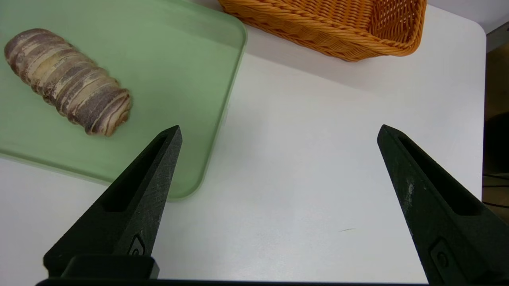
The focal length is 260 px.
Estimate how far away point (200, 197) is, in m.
0.318
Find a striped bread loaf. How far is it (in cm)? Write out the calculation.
Location: (68, 81)
Endpoints: (17, 34), (120, 125)
Apparent size = √((120 − 17)² + (125 − 34)²) = 137 px
True size ≈ 14.9 cm
Distance from the camera = focal length × true size / apparent size = 260 × 14.9 / 137 = 28.3 cm
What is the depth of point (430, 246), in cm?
8.0
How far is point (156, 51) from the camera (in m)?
0.350
